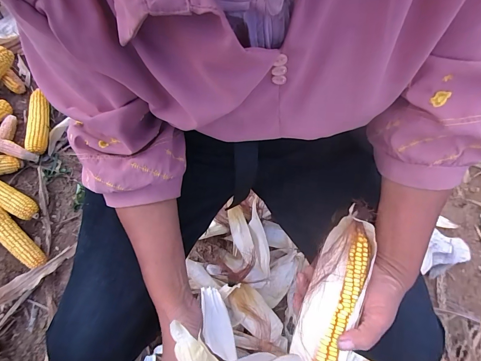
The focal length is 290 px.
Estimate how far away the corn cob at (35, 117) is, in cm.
82.5
